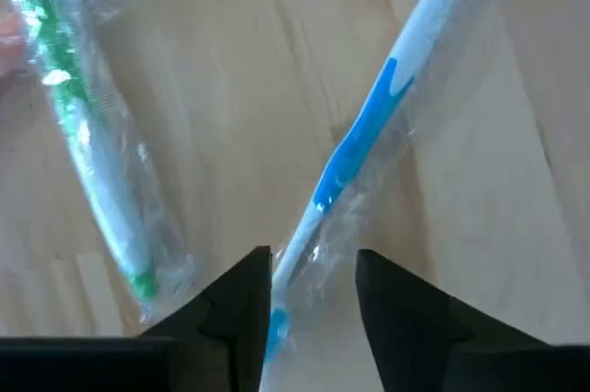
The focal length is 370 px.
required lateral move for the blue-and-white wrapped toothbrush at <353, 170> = right
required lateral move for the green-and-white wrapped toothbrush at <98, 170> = left
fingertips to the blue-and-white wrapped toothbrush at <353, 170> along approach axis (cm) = 3.5
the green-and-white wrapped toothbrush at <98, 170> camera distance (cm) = 12.5
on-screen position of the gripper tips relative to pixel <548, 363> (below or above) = above
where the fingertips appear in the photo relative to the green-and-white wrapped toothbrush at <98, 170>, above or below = below
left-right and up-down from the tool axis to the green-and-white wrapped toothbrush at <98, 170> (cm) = left by 7.3, then up by 2.4
